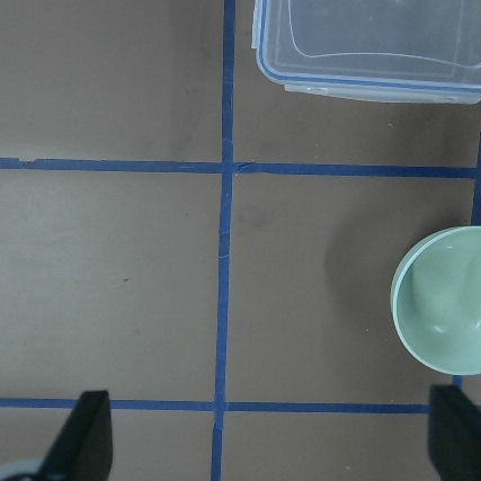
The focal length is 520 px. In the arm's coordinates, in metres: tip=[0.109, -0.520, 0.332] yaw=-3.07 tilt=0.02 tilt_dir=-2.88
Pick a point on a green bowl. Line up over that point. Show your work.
Green bowl: pixel (469, 290)
Spot straight below the gripper: (235, 234)
Gap right in the image ≈ 0.220 m
Gap up in the image ≈ -0.059 m
Image right, in the arm's axes = (cos(yaw), sin(yaw)) = (cos(-3.07), sin(-3.07)) = (-0.997, -0.072)
Image up, in the arm's axes = (-sin(yaw), cos(yaw)) = (0.072, -0.997)
Move = gap right × image right + gap up × image up = 0.220 × (-0.997, -0.072) + (-0.059) × (0.072, -0.997) = (-0.224, 0.043) m
New position = tip + move = (0.109, -0.520) + (-0.224, 0.043) = (-0.115, -0.477) m
Distance to move = √((-0.224)² + 0.043²) = 0.228 m
Lined up already (within 0.02 m)? 0.228 ≥ 0.02, so no
